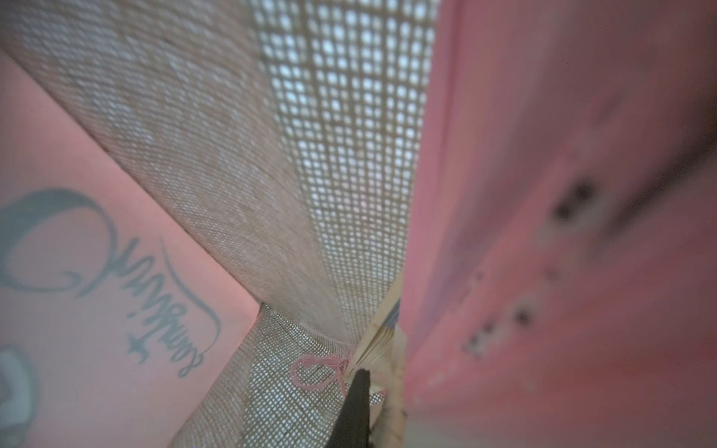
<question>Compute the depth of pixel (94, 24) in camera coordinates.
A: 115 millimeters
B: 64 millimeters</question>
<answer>B</answer>
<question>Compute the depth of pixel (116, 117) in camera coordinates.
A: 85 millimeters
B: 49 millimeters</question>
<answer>A</answer>
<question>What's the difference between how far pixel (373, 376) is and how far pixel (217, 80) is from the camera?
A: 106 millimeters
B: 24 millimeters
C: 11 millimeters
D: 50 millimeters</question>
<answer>A</answer>
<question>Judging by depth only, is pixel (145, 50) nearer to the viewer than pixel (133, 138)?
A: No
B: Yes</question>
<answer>B</answer>
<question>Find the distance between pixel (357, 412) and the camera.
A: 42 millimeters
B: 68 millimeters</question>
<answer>B</answer>
